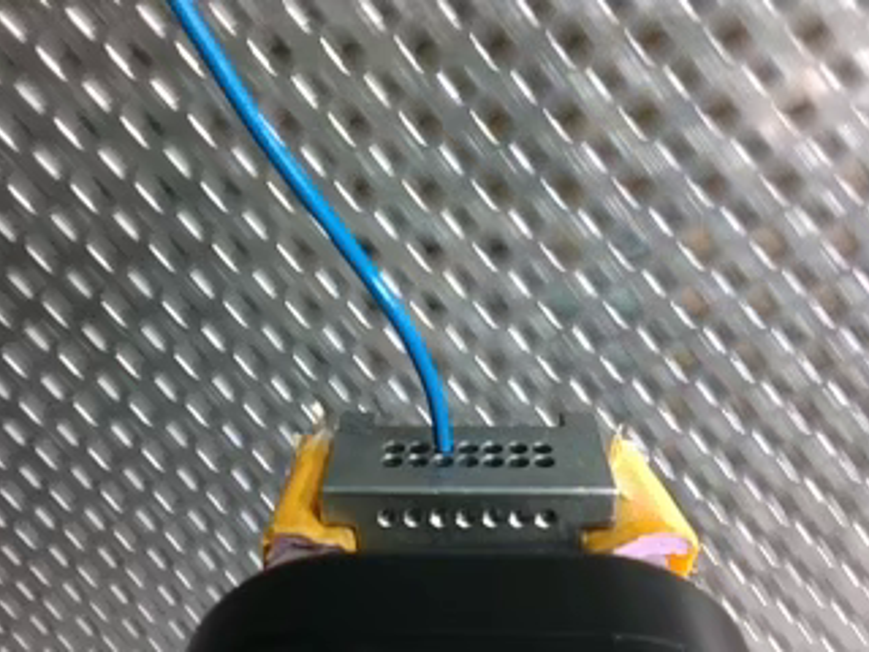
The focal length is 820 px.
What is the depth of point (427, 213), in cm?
24.2
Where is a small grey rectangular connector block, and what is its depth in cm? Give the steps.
Position in the image: (511, 495)
Edges: (324, 481), (615, 485)
Size in pixels = sqrt((615 - 324)**2 + (485 - 481)**2) = 291 px
True size ~ 4.1 cm
Depth = focal length * true size / size in pixels = 820 * 4.1 / 291 = 11.6 cm
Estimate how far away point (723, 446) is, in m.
0.275
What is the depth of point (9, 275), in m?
0.264
